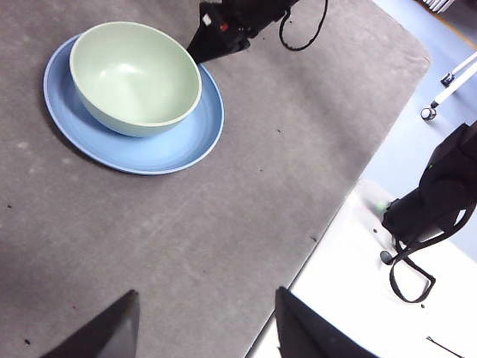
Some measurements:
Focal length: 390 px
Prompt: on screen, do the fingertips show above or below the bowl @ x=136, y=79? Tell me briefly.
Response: The fingertips appear below the bowl @ x=136, y=79 in the photo.

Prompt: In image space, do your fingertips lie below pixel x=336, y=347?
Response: No.

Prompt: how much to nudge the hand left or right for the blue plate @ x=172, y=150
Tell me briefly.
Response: From here, 4.3 cm left.

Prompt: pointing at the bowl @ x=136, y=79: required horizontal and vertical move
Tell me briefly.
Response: Go 8.9 cm left and 5.0 cm up.

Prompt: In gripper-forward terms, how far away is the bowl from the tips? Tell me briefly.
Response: About 39.5 cm along the axis.

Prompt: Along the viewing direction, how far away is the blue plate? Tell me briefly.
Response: Roughly 45.2 cm from the viewpoint.

